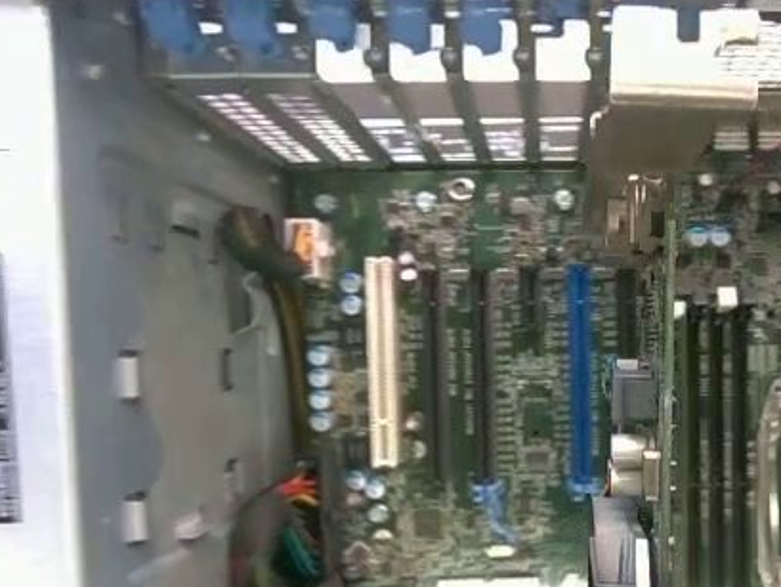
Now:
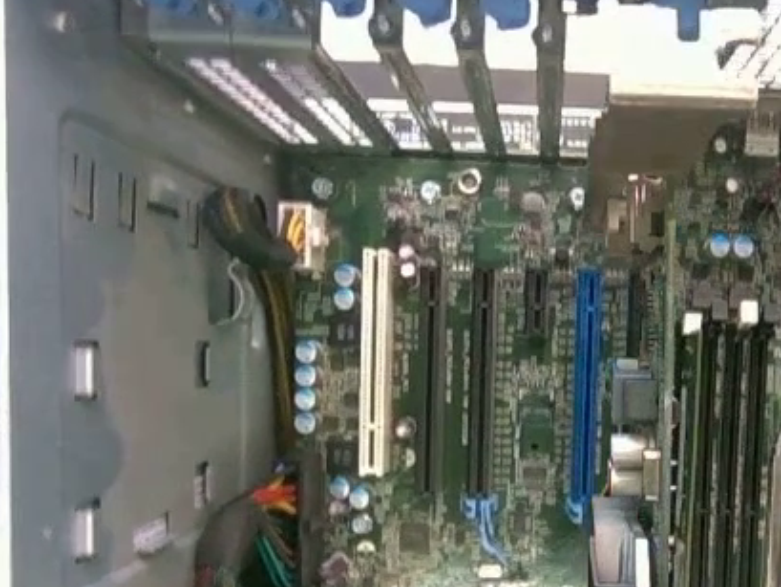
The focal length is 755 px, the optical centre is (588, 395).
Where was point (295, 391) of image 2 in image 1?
[309, 392]
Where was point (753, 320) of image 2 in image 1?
[732, 303]
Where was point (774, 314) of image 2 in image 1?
[752, 297]
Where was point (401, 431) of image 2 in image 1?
[411, 425]
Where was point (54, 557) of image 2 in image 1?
[112, 541]
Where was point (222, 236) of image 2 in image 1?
[237, 251]
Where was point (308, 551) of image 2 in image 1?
[330, 540]
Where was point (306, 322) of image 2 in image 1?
[316, 328]
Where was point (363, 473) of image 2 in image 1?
[377, 465]
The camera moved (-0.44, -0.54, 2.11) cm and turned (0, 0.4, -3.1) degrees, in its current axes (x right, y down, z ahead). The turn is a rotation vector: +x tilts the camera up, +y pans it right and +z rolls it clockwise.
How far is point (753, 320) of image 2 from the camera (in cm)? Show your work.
Match in image 1: (732, 303)
Lens distortion: small
With the camera's turn undone = (732, 303) rotated by (0, -0.4, 3.1) degrees = (731, 311)
Shift in x = 731 - 753 = -22 px
Pixels from centre = 731 - 588 = 143 px
Depth = (focal length * move right - pixels from centre * move ahead) / shift = (755 * (-0.44) - 143 * 2.11) / (-22) = (-332.2 - 301.73) / (-22) = -633.93 / (-22) = 28.8 cm
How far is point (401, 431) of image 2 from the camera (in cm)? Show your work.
Match in image 1: (411, 425)
Lens distortion: small
With the camera's turn undone = (411, 425) rotated by (0, -0.4, 3.1) degrees = (404, 415)
Shift in y = 415 - 431 = -16 px
Pixels from centre = 415 - 395 = 20 px
Depth = (focal length * move down - pixels from centre * move ahead) / shift = (755 * (-0.54) - 20 * 2.11) / (-16) = (-407.7 - 42.2) / (-16) = -449.9 / (-16) = 28.1 cm
